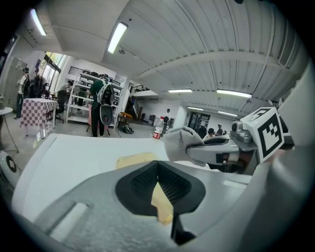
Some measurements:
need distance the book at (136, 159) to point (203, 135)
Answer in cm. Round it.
Just about 298 cm.
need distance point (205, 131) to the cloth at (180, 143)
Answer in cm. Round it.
Just about 305 cm.
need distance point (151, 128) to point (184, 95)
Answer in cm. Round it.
Just about 318 cm.
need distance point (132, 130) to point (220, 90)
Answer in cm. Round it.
Just about 402 cm.
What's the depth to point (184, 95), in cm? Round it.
Point (184, 95) sits about 455 cm away.
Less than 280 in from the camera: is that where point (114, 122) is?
Yes.
